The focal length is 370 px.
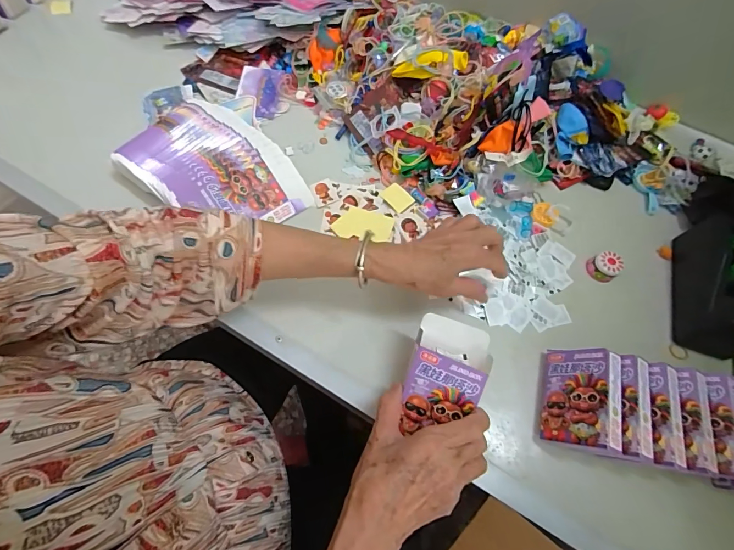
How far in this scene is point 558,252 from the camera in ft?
1.538

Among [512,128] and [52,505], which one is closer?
[52,505]

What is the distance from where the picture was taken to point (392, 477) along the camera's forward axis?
277 mm

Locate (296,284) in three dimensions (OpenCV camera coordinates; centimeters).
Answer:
(-8.2, 1.1, 43.1)

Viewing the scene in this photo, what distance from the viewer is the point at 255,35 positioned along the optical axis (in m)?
0.559

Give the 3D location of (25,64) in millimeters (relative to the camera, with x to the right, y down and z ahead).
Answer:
(-575, -355, 620)

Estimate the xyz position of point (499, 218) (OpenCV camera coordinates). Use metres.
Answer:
(0.172, -0.073, 0.478)

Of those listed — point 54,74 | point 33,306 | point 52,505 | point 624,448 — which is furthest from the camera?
point 54,74

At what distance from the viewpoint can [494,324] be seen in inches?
16.71

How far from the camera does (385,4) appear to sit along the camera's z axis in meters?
0.552

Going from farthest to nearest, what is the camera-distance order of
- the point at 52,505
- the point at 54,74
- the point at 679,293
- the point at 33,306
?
the point at 54,74 → the point at 679,293 → the point at 33,306 → the point at 52,505

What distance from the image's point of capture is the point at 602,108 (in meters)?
0.518

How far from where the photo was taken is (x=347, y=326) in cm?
41.8

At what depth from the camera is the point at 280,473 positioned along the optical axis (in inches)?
16.68

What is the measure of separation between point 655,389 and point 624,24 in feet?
1.821

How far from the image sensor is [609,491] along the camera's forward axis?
35.9 cm

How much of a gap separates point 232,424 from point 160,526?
150mm

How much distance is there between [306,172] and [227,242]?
22.3 cm

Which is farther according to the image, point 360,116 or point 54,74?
point 54,74

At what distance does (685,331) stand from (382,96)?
0.468m

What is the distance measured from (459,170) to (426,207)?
0.199 feet

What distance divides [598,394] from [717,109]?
57.2 centimetres

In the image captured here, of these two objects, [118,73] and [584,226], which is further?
[118,73]
